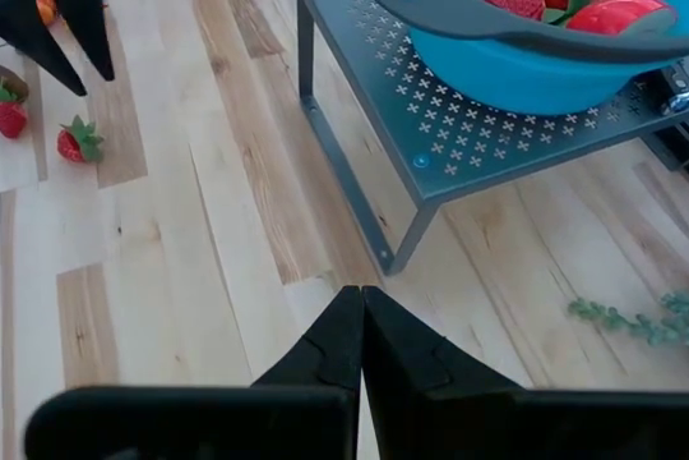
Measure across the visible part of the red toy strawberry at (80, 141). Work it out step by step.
True span: about 4.0 cm
Opposite edges: (80, 118), (80, 161)
Span in pixels = 161 - 118 = 43 px
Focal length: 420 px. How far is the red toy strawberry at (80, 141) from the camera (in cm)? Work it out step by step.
Depth = focal length * true span / span in pixels = 420 * 4.0 / 43 = 39.1 cm
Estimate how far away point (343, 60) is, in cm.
27.4
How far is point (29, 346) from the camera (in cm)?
31.8
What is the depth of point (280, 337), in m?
0.324
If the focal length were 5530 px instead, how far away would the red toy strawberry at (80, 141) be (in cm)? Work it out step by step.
Depth = focal length * true span / span in pixels = 5530 * 4.0 / 43 = 514.4 cm
